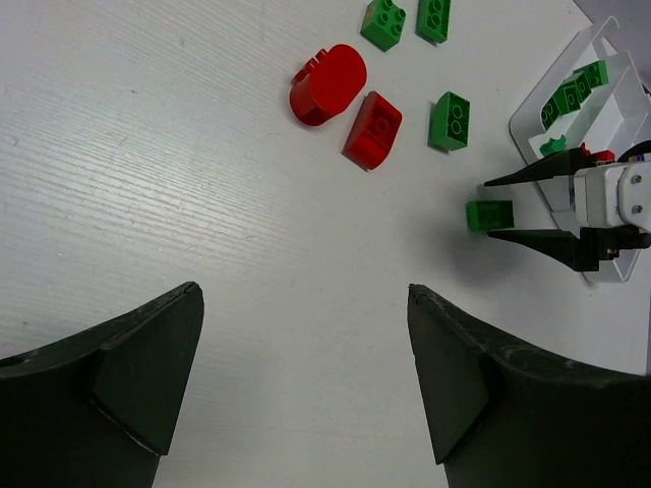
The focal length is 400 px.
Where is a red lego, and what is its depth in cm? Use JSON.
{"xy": [376, 126], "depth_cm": 34.3}
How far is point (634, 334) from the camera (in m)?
0.61
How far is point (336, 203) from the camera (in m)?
0.34
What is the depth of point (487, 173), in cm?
44.1
